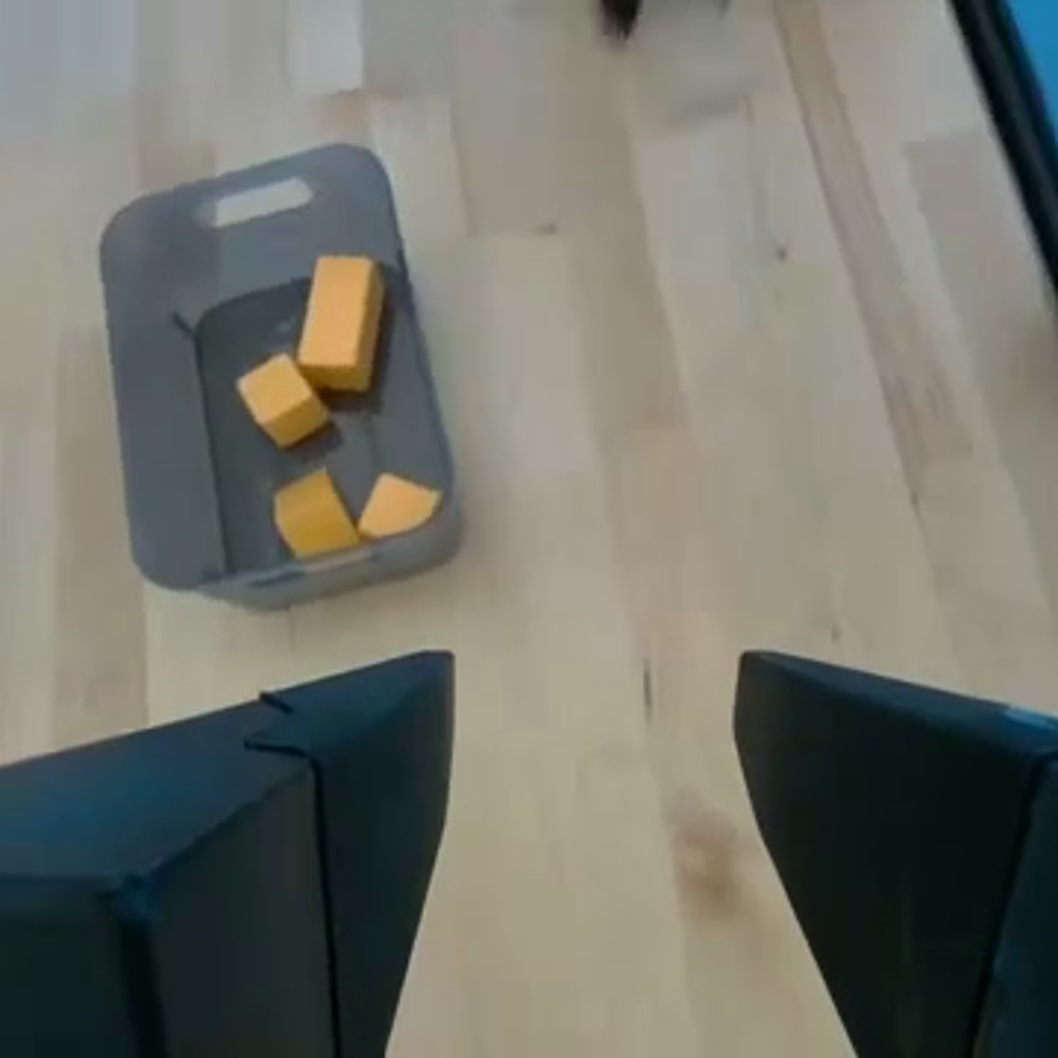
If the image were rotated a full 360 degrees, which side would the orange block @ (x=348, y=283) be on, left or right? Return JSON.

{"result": "left"}

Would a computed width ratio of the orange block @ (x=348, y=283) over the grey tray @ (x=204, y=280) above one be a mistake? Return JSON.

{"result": "yes"}

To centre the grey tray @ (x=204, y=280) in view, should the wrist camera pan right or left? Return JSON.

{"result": "left"}

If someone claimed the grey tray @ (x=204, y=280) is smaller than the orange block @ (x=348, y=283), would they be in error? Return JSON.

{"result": "yes"}

